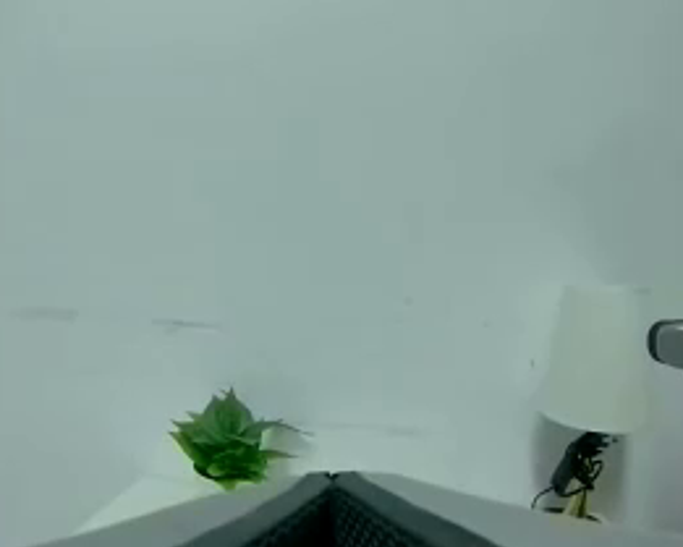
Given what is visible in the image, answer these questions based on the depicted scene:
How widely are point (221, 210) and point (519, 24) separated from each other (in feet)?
1.99

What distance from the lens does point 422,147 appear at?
605 mm

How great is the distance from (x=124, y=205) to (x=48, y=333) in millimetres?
312

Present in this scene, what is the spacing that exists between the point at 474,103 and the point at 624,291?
363mm

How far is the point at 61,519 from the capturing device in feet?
2.19

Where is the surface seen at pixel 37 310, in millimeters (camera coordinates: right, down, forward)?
(-615, 73, 676)

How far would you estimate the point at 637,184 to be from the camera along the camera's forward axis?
570 mm

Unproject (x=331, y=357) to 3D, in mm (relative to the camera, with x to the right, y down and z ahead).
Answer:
(-16, 133, 615)

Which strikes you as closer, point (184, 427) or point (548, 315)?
point (184, 427)

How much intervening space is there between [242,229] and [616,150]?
63.5 centimetres

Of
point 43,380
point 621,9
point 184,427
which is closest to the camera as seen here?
point 184,427

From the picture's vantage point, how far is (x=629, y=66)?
1.878 ft

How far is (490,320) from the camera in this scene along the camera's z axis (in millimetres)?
592

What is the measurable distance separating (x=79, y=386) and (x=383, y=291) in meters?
0.60

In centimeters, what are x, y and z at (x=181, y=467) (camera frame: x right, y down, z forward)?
(-28.6, 35.1, 63.7)

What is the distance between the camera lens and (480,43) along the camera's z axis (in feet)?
1.96

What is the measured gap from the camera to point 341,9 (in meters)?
0.62

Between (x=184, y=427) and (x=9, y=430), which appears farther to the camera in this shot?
(x=9, y=430)

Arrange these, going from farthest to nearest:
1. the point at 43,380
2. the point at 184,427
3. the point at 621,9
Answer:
1. the point at 43,380
2. the point at 621,9
3. the point at 184,427

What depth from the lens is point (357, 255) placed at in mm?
613

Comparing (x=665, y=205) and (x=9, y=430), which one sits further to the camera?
(x=9, y=430)

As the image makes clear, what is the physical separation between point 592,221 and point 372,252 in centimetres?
35.9

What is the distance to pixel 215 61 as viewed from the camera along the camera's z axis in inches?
25.37
